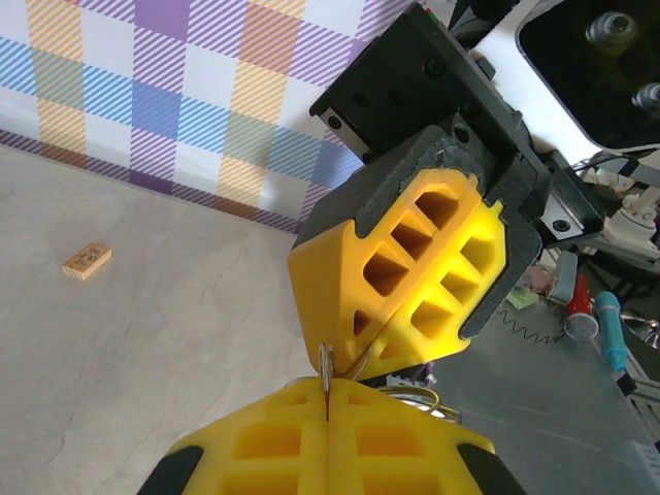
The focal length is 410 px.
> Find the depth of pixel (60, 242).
0.571 m
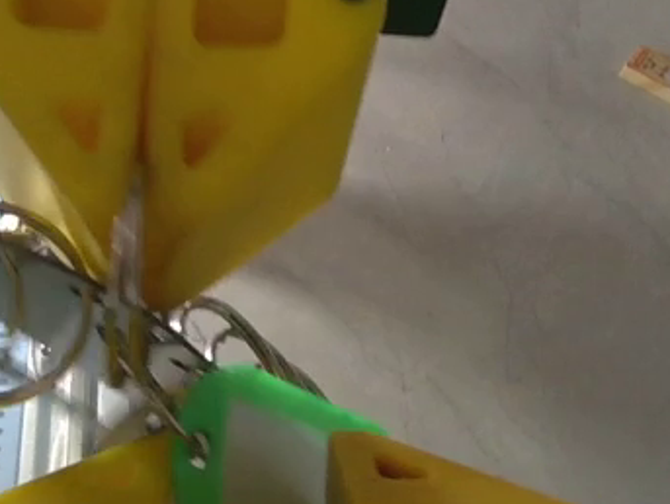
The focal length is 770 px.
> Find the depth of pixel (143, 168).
0.074 m
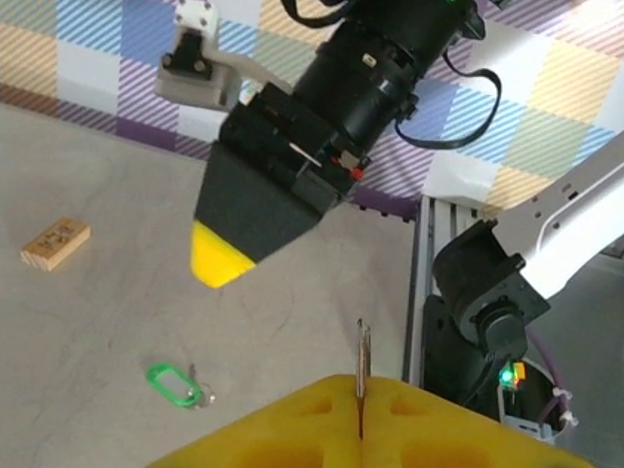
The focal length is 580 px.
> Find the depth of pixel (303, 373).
0.513 m
